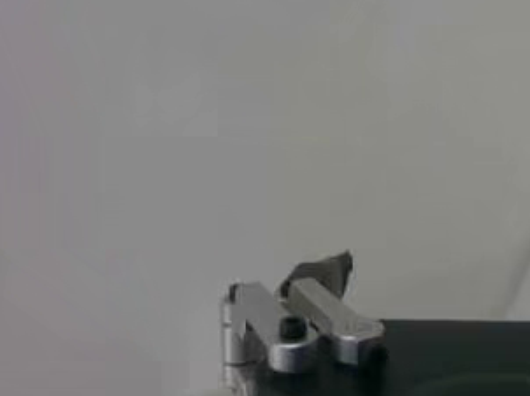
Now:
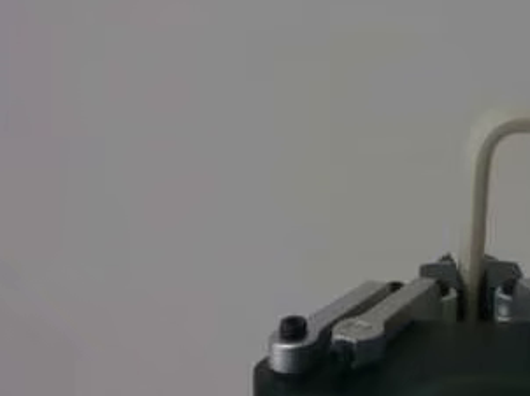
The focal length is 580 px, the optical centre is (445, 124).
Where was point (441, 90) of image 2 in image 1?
out of view
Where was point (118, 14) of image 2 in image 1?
out of view
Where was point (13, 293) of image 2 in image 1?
out of view
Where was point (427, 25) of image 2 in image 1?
out of view
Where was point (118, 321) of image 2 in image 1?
out of view
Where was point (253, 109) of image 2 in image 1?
out of view
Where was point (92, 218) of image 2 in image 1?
out of view
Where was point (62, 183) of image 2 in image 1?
out of view
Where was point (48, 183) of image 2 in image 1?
out of view
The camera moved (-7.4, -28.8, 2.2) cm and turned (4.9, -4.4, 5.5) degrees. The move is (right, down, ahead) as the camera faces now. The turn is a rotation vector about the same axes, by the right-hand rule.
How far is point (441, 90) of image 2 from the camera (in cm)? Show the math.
Match in image 1: out of view, so can't triangulate
Depth by eye ≈ 50.4 cm
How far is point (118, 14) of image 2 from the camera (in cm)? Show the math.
Match in image 1: out of view, so can't triangulate
Depth by eye ≈ 49.2 cm
